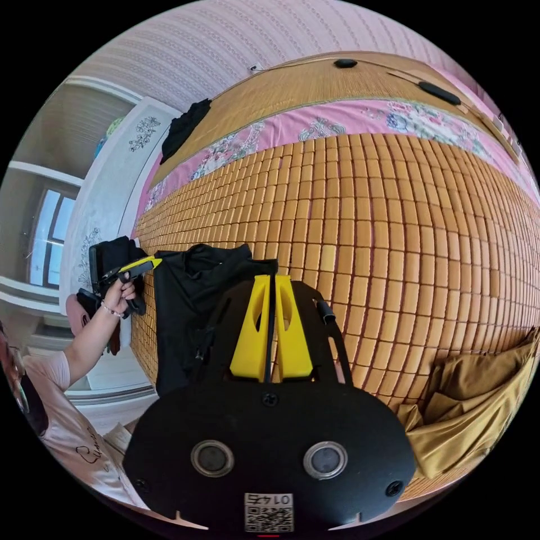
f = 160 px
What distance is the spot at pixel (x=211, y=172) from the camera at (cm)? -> It's roughly 40.8 centimeters from the lens.
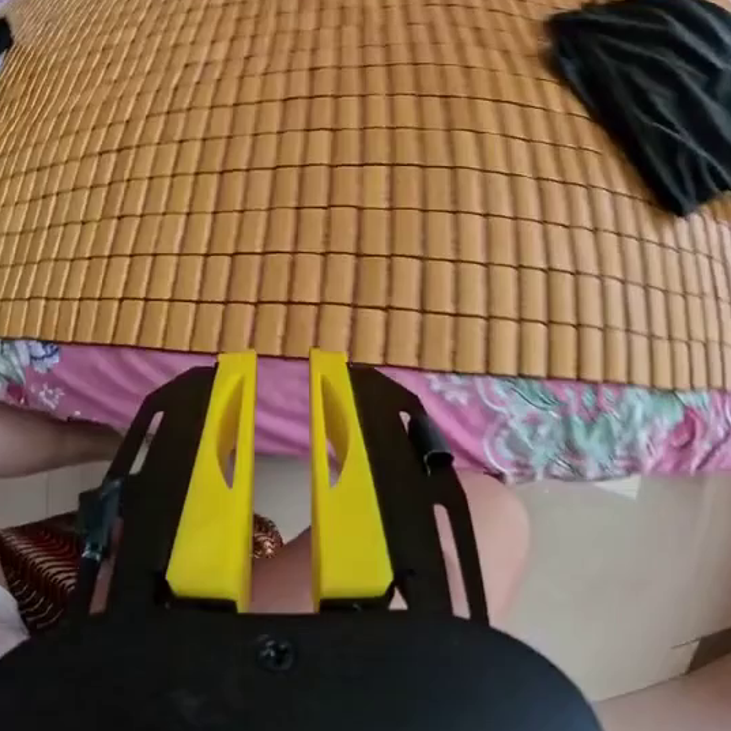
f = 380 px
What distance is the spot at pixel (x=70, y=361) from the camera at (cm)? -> It's roughly 26.7 centimeters from the lens.
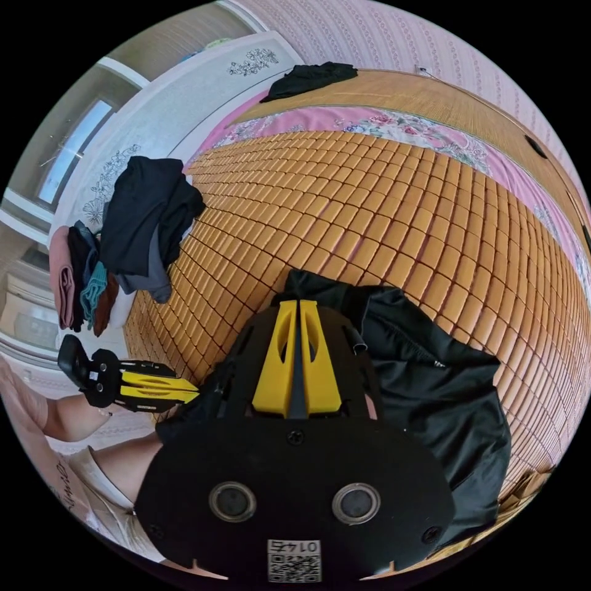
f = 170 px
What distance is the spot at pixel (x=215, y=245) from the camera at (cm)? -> It's roughly 28.3 centimeters from the lens.
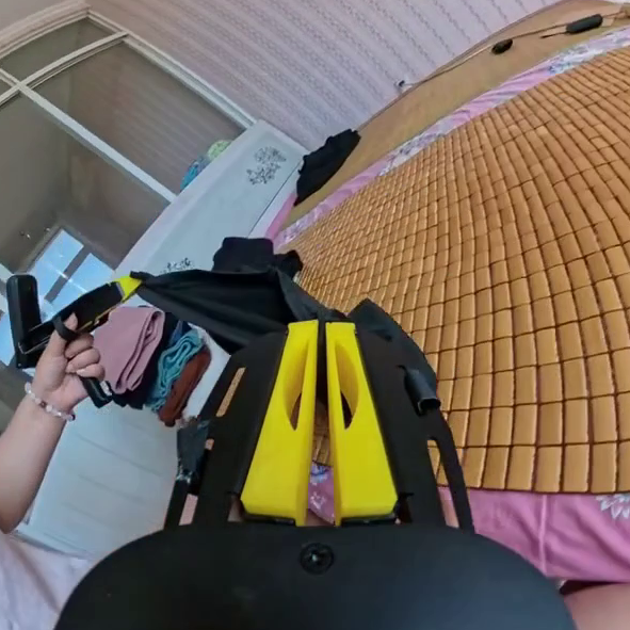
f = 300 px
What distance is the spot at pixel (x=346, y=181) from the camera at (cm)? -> It's roughly 110.9 centimeters from the lens.
